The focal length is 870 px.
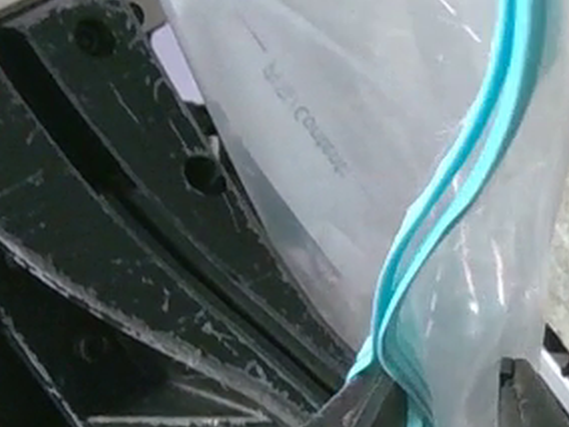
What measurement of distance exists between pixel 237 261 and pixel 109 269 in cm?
2.3

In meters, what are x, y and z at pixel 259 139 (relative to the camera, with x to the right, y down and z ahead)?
(-0.004, -0.015, 0.186)

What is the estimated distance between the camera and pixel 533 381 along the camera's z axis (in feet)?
0.400

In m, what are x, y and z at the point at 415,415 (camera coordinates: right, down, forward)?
(0.023, 0.035, 0.148)

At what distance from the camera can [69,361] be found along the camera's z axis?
18.7 centimetres

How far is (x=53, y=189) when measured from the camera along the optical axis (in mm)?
171

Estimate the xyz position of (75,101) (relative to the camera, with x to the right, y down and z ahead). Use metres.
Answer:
(-0.038, -0.021, 0.176)

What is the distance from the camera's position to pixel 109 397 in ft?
0.621

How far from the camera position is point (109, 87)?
0.588ft

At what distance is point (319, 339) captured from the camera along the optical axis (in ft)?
0.542

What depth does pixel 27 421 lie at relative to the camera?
0.665 ft

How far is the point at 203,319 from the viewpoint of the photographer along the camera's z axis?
6.48 inches

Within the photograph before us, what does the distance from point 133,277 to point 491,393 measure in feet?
0.224

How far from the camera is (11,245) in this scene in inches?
6.60
